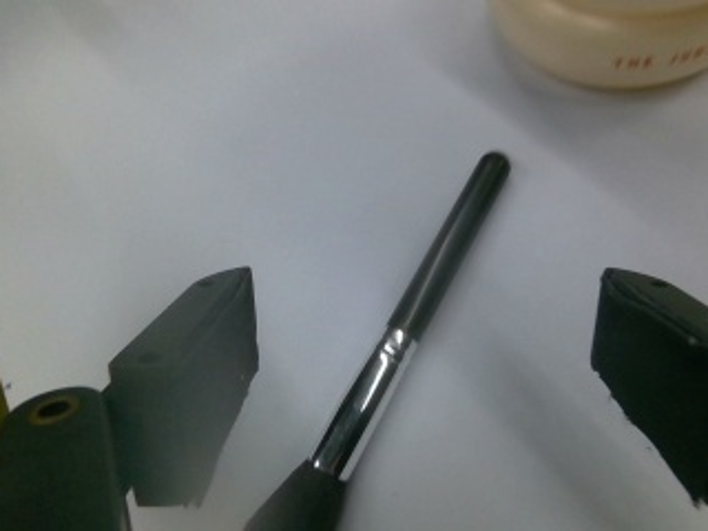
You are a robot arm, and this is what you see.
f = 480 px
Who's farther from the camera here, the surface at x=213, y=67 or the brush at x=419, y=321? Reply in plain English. The surface at x=213, y=67 is further away.
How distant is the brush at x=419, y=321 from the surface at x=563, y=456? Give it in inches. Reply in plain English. My estimate is 2.3 inches.
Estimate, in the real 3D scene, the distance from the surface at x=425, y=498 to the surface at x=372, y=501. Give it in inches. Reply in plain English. Around 0.6 inches, point to point.
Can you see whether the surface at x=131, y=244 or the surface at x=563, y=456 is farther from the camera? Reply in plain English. The surface at x=131, y=244 is further.
